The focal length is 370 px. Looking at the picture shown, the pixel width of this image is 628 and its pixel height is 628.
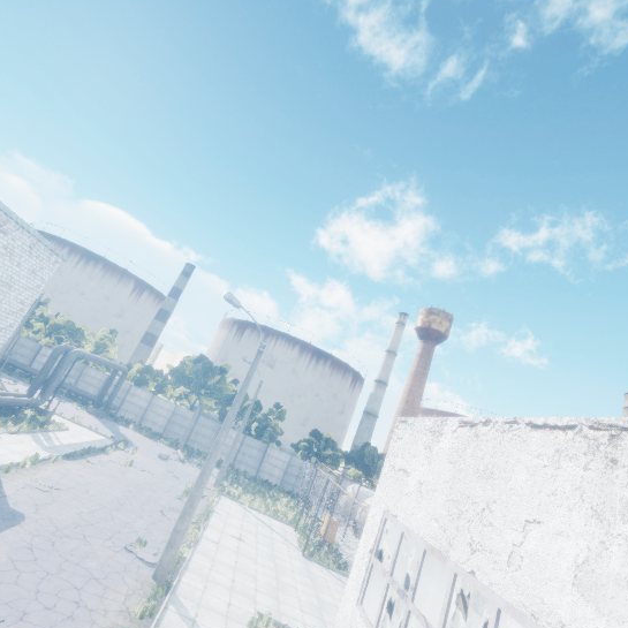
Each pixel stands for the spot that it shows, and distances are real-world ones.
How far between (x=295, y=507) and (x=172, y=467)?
1173cm

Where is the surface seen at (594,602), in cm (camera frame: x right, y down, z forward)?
(323, 334, 457)

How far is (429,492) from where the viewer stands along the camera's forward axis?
9054mm

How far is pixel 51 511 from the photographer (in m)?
13.7

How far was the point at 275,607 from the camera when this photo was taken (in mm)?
14485

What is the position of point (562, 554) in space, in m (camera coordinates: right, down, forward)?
(3.27, 3.19, 5.17)

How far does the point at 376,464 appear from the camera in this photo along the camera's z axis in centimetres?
4714

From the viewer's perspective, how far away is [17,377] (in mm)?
36677

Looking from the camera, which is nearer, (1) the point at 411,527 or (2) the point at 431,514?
(2) the point at 431,514

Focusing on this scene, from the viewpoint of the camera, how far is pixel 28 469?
16431 mm

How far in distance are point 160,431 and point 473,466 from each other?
134ft

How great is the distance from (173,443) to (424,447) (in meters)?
34.9

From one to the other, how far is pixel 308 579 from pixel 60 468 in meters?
13.8

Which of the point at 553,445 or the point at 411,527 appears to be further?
the point at 411,527

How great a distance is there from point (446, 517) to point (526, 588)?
2.52m

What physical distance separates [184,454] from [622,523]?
36.9 m

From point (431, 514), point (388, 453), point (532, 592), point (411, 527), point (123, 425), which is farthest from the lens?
point (123, 425)

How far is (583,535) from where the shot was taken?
5012mm

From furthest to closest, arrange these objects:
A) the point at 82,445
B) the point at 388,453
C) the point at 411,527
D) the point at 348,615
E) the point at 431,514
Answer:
the point at 82,445 > the point at 388,453 > the point at 348,615 > the point at 411,527 > the point at 431,514

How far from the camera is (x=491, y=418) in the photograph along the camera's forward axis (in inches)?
310

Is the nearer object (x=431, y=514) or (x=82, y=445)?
(x=431, y=514)

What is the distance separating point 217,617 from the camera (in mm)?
12068

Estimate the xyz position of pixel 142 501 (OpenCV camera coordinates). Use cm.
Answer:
(-897, 978, 1896)
